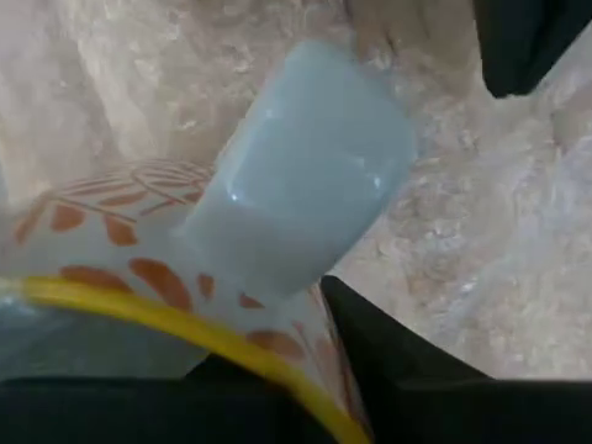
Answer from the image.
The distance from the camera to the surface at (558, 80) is 15 centimetres.
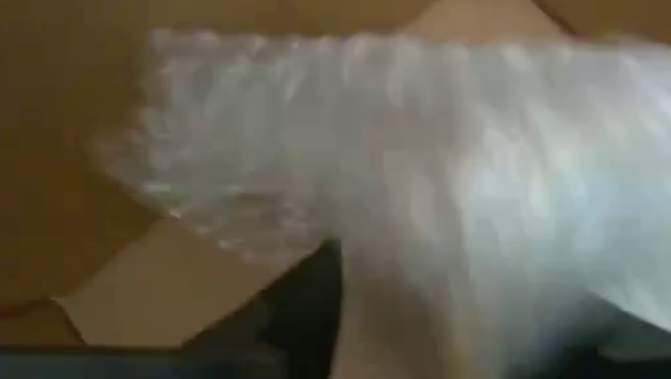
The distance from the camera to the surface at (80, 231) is 17 centimetres.
